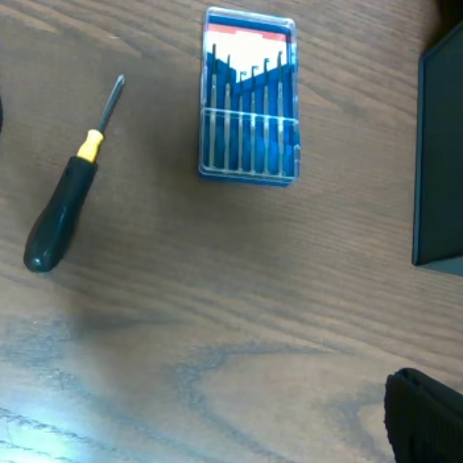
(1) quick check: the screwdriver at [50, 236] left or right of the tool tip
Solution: left
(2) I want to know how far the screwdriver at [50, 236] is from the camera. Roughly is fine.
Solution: 0.26 m
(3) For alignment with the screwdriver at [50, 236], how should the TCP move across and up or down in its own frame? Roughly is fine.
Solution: 0.08 m left; 0.04 m down
